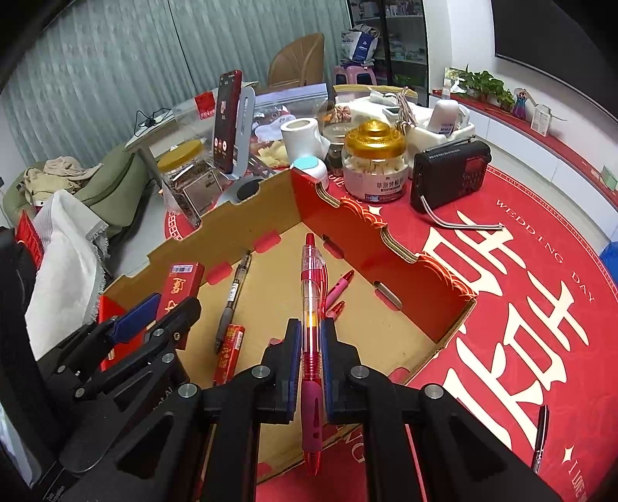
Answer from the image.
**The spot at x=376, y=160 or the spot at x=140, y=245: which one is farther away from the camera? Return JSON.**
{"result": "spot at x=140, y=245"}

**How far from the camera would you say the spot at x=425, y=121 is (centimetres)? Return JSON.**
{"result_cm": 27.9}

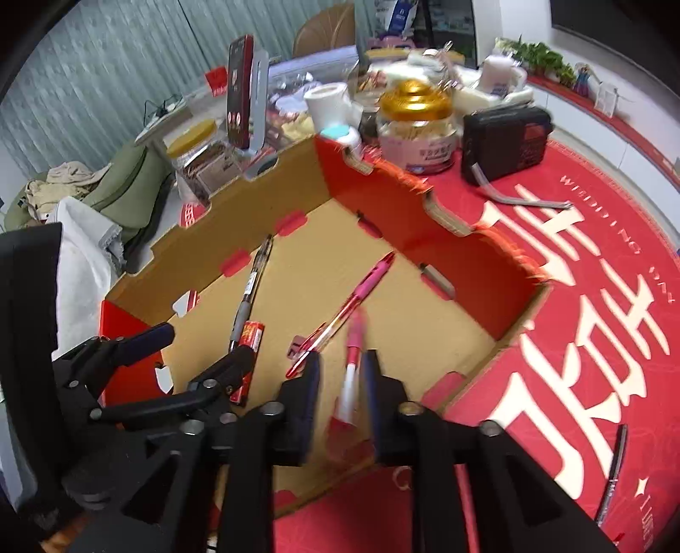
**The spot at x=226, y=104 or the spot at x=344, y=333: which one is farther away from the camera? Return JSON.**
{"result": "spot at x=226, y=104"}

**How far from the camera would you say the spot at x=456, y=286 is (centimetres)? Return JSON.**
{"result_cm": 18.9}

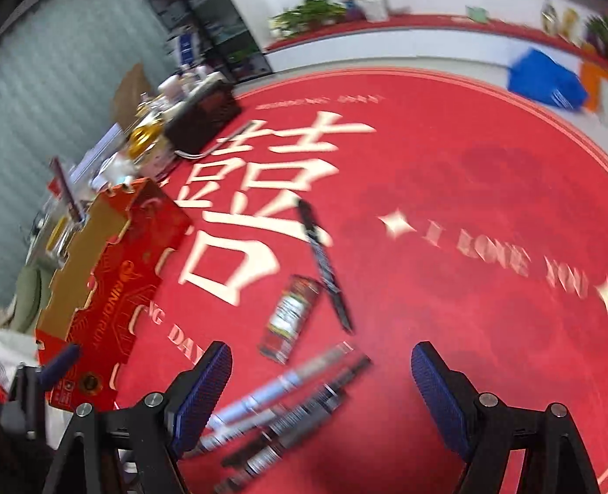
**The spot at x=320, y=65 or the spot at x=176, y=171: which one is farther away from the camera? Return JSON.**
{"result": "spot at x=320, y=65"}

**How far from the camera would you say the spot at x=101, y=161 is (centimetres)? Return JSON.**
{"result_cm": 51.9}

